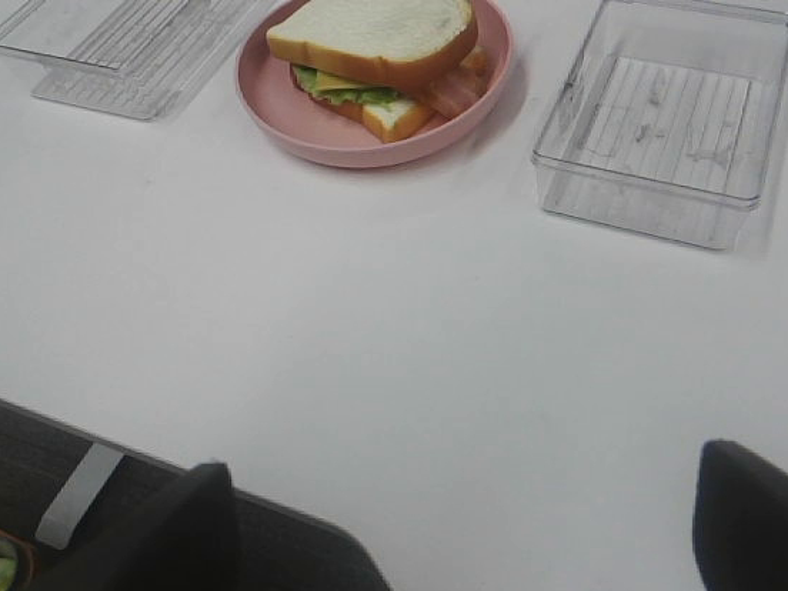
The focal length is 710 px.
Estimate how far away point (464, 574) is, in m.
0.339
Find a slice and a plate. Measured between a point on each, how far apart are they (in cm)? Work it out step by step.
Slice: pixel (397, 43), depth ≈ 48.0 cm
Plate: pixel (311, 132), depth ≈ 51.4 cm
Gap across the image ≈ 8.1 cm
Depth gap = 51.4 - 48.0 = 3.4 cm
Distance = √(gap across the image² + depth gap²) = √(8.1² + 3.4²) = 8.8 cm
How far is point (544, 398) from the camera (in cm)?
38.9
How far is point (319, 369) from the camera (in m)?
0.409
